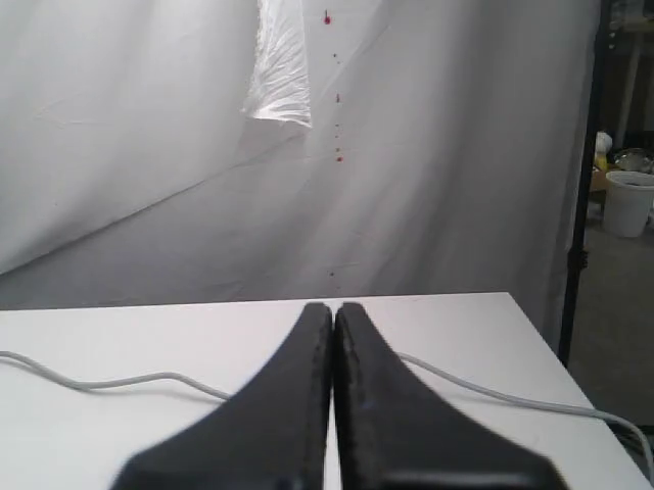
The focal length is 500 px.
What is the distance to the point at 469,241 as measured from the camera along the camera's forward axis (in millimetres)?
1069

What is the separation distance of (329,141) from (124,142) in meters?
0.372

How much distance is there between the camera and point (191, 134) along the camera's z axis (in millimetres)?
915

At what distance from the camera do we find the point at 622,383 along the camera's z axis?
5.766 feet

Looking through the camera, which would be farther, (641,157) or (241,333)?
(641,157)

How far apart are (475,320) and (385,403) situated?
0.675 meters

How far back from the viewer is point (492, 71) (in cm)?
94.2

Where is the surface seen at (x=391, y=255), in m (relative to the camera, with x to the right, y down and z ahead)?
(0.140, 0.065, 1.063)

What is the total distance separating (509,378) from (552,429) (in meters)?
0.080

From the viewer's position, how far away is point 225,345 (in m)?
0.654

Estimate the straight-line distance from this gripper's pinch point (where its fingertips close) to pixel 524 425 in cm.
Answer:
49.1

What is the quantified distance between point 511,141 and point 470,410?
23.98 inches

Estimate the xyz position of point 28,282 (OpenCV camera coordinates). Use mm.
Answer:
(-586, 113, 1001)

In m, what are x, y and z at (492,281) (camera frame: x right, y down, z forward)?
(0.363, 0.123, 1.105)

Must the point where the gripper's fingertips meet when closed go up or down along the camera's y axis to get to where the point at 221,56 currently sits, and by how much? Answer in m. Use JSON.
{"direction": "up", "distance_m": 0.323}

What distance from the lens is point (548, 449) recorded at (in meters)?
0.501

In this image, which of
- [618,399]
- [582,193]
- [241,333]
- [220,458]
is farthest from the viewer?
[618,399]

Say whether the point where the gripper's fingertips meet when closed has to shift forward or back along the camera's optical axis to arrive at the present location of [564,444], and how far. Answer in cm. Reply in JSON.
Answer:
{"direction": "forward", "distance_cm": 38.7}

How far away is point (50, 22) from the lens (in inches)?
31.79

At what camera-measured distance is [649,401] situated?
167.6 cm

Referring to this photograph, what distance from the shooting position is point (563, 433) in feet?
1.705

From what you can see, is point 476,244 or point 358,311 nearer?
point 358,311

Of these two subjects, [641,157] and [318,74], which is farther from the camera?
[641,157]

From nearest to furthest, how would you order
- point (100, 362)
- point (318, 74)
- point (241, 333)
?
1. point (100, 362)
2. point (241, 333)
3. point (318, 74)

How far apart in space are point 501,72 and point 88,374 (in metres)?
0.835

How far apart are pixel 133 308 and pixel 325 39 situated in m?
0.551

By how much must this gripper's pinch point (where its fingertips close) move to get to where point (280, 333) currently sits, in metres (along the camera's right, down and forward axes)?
(-0.063, 0.113, 0.560)
